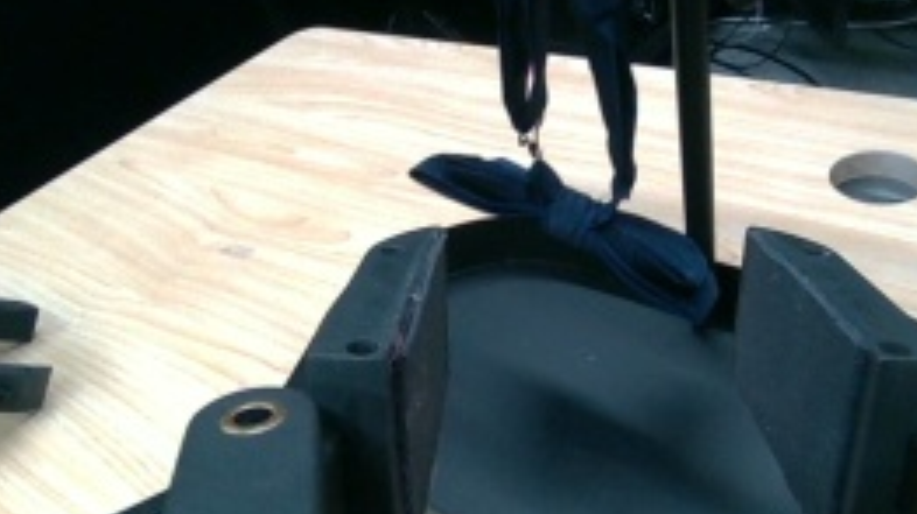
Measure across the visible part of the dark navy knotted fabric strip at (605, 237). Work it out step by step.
Real size ≈ 10.7 cm
Opposite edges: (448, 154), (714, 295)
Apparent size = √((714 − 448)² + (295 − 154)²) = 301 px
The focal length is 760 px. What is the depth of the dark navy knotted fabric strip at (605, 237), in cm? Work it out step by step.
Depth = focal length × real size / apparent size = 760 × 10.7 / 301 = 27.0 cm
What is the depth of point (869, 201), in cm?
41.0
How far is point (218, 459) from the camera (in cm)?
6.3
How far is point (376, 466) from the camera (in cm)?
7.5
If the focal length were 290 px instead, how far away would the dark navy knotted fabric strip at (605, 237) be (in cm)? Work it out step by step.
Depth = focal length × real size / apparent size = 290 × 10.7 / 301 = 10.3 cm
